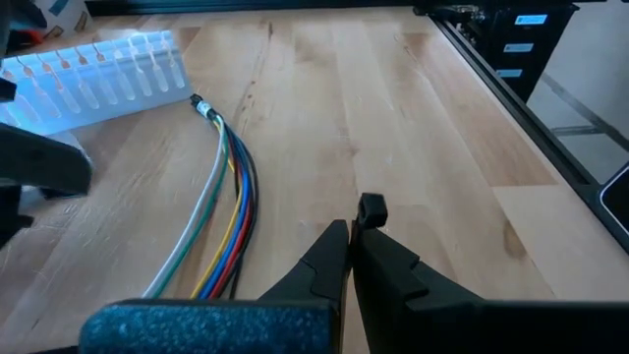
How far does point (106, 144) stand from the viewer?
0.249m

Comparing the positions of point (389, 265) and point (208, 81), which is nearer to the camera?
point (389, 265)

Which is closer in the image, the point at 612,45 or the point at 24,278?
the point at 24,278

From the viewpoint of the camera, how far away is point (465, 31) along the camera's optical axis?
52.7 centimetres

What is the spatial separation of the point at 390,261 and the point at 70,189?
0.447ft

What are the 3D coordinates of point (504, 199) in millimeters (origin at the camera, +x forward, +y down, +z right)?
(202, 12, 120)

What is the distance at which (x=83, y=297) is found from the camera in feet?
0.522

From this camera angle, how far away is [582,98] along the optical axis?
1918 millimetres

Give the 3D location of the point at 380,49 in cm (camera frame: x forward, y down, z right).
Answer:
(37.5, -15.4, 7.5)

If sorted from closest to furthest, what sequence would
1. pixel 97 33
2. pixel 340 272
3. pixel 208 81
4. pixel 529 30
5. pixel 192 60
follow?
pixel 340 272, pixel 208 81, pixel 192 60, pixel 97 33, pixel 529 30

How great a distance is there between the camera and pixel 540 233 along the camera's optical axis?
0.599 feet

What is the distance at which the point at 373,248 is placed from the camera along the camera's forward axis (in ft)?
0.267

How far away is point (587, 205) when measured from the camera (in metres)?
0.197

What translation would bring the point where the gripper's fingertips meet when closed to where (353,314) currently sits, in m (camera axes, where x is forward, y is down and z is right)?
(0.043, 0.045, 0.007)

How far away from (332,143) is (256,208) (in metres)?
0.084

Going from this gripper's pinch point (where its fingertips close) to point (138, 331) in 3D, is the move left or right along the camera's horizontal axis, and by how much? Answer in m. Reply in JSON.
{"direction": "left", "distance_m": 0.030}

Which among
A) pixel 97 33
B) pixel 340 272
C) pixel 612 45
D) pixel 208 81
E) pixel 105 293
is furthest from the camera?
pixel 612 45

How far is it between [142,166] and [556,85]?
261.3 cm

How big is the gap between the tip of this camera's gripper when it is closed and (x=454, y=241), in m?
0.100

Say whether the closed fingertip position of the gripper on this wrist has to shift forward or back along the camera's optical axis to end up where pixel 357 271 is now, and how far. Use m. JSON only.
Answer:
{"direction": "back", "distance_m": 0.019}

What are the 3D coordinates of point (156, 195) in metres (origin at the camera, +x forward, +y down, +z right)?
(0.209, 0.010, -0.106)

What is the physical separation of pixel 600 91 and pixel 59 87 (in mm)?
2456

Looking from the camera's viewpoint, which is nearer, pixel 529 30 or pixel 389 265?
pixel 389 265

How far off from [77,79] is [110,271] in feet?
0.524

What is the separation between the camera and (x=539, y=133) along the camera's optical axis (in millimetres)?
251

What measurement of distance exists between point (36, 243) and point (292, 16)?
42.0 cm

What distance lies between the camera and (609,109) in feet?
5.762
